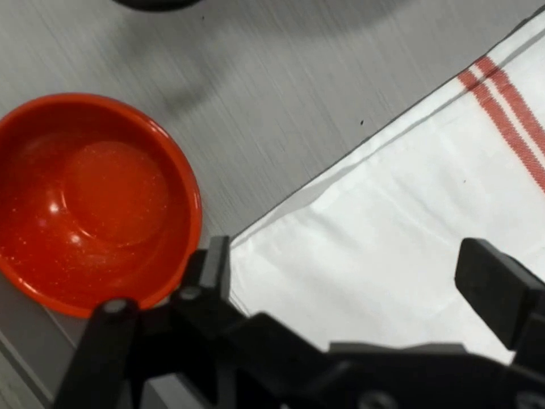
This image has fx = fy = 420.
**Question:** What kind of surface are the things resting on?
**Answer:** They are resting on a grey surface that looks like brushed metal.

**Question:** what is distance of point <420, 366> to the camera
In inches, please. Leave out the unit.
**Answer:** 4

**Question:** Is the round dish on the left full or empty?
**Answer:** It looks empty.

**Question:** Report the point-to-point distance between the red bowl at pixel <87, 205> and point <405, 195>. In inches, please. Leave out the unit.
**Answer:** 10

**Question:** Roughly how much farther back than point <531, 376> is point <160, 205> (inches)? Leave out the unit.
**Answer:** 10

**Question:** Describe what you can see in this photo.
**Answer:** A shiny red bowl sits on the left, and a white cloth with red stripes lies on the right, both on a grey surface. Black gripper parts reach in from the bottom and right edges, and part of a dark rounded object shows at the top.

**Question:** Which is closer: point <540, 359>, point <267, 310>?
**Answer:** point <540, 359>

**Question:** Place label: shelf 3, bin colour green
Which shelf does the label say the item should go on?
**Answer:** The label says it should go on shelf 3.

